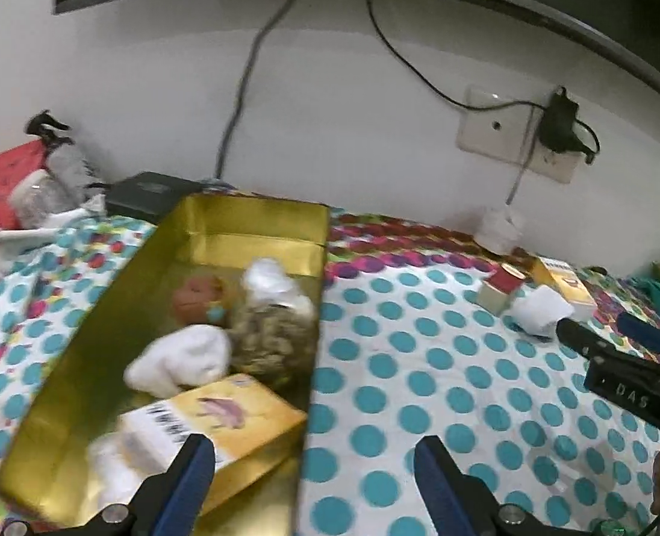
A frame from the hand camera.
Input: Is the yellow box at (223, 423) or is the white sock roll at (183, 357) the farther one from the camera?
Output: Probably the white sock roll.
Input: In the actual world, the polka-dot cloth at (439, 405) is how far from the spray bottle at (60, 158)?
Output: They're about 57.1 cm apart.
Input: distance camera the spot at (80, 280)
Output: Around 32.0 cm.
